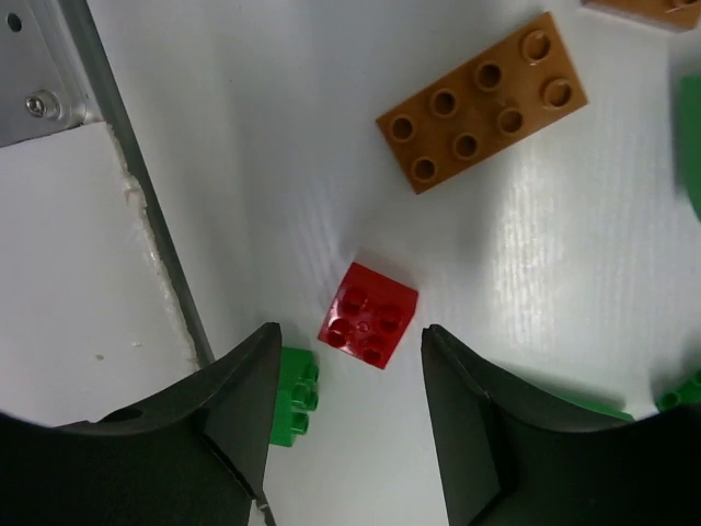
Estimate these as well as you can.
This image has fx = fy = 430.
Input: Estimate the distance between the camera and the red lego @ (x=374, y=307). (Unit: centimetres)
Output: 17.2 cm
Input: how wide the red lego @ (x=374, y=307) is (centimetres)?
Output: 3.1 cm
